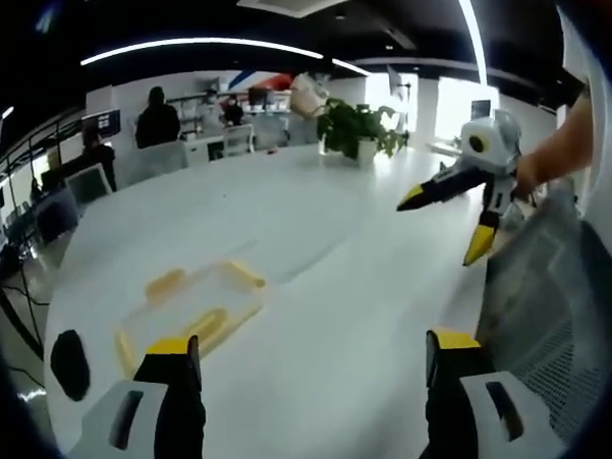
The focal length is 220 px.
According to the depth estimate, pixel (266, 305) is 233 mm from the camera.
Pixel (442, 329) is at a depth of 188 mm.
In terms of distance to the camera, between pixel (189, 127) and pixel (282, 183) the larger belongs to pixel (189, 127).
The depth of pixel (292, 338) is 195 mm.
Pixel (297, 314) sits 222 mm from the camera.
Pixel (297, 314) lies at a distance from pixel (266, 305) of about 38 mm.
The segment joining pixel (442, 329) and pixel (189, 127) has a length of 4735 mm.
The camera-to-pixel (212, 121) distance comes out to 3378 mm.
